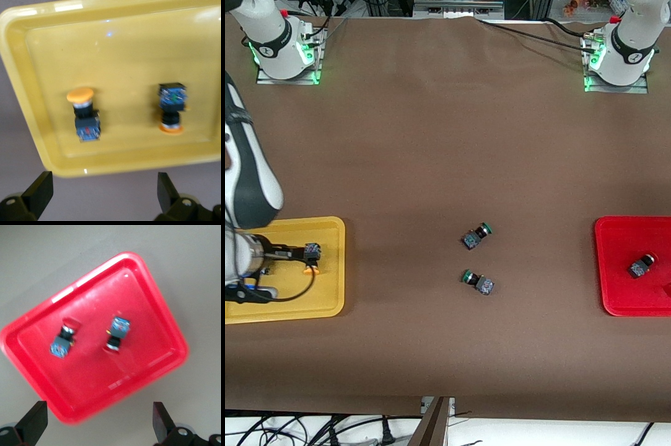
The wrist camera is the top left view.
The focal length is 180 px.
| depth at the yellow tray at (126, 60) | 26 cm. |
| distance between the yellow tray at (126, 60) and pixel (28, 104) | 16 cm. |
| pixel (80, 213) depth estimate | 41 cm. |
